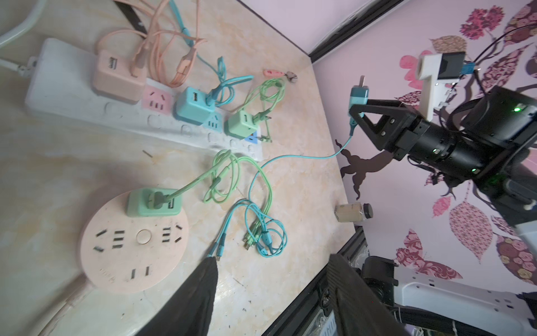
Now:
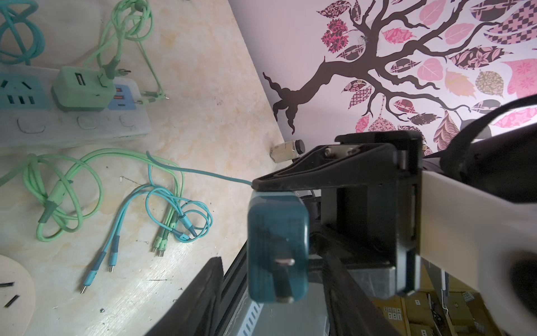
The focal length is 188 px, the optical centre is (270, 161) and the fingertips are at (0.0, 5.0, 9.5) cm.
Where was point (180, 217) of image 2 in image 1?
[264, 232]
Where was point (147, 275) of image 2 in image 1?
[232, 272]
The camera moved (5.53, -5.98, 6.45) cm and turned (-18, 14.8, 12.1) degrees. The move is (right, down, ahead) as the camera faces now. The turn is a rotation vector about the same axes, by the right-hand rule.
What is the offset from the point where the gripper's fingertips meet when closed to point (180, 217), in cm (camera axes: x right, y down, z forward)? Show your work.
Match in image 1: (264, 232)
Lens distortion: small
With the camera's turn undone = (264, 232) rotated by (18, -14.8, -12.1) degrees = (225, 176)
Parallax in x = 225 − 180 = 45 px
Pixels from centre = 225 − 270 = -45 px
Depth = (focal length × move right − pixels from centre × move ahead) ÷ parallax = (188 × 5.53 − (-45) × 6.45) ÷ 45 = (1039.64 − (-290.25)) ÷ 45 = 1329.89 ÷ 45 = 29.6 cm
Right of the camera ≈ -14.2 cm
Down from the camera ≈ 8.3 cm
Offset = (right, down, depth) − fingertips = (-14.2, 8.3, 29.6) − (0.0, 5.0, 9.5) = (-14.2, 3.3, 20.1) cm
Would the fingertips close on that exact spot? no
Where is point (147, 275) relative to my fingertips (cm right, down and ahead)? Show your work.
Match in image 1: (232, 272)
Lens distortion: small
With the camera's turn undone = (232, 272) rotated by (18, -14.8, -12.1) degrees = (204, 218)
Parallax in x = 204 − 147 = 57 px
Pixels from centre = 204 − 270 = -66 px
Depth = (focal length × move right − pixels from centre × move ahead) ÷ parallax = (188 × 5.53 − (-66) × 6.45) ÷ 57 = (1039.64 − (-425.7)) ÷ 57 = 1465.34 ÷ 57 = 25.7 cm
Right of the camera ≈ -16.9 cm
Down from the camera ≈ 14.6 cm
Offset = (right, down, depth) − fingertips = (-16.9, 14.6, 25.7) − (0.0, 5.0, 9.5) = (-16.9, 9.6, 16.2) cm
Would the fingertips close on that exact spot? no
